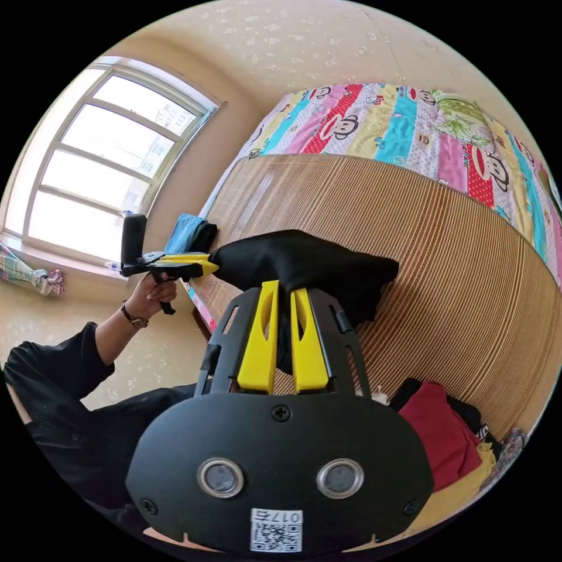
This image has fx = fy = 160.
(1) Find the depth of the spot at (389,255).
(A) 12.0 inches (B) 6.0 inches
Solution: A
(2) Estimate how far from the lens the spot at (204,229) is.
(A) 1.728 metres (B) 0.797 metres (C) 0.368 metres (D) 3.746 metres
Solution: B
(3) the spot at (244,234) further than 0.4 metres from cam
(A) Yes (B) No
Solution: A
